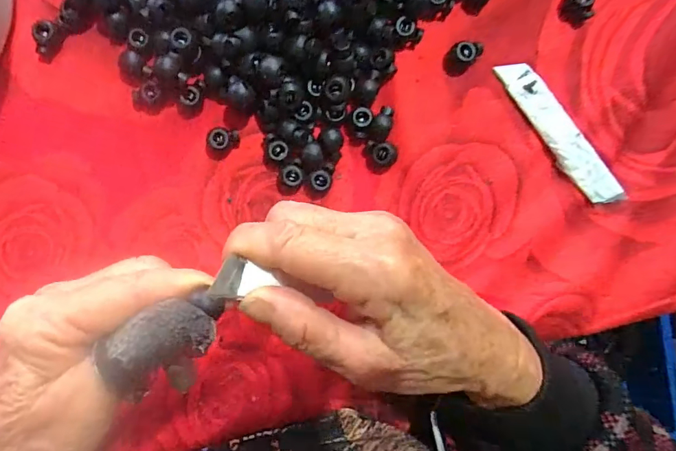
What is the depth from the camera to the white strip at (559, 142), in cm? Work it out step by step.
Edge pixels: (506, 64), (610, 203)
Actual size parallel to the image plane: about 10.2 cm
Size in the image = sqrt((610 - 506)^2 + (203 - 64)^2) = 174 px
Focal length: about 440 px
Depth = focal length * actual size / size in the image = 440 * 10.2 / 174 = 25.8 cm
